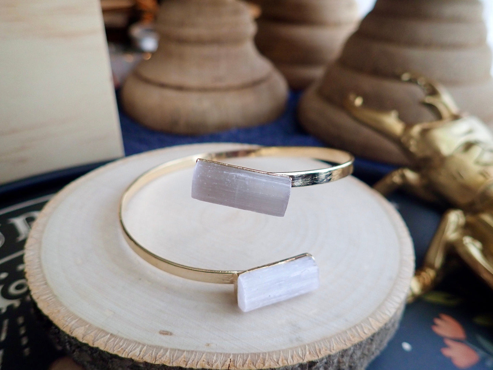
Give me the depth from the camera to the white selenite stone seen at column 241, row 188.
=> 12.8 centimetres.
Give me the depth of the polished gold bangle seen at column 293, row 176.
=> 13.1 centimetres.
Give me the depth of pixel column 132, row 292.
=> 13.0 centimetres.
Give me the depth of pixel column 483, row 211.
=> 16.2 centimetres.
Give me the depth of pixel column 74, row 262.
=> 13.7 centimetres.
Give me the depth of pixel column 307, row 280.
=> 13.0 centimetres.
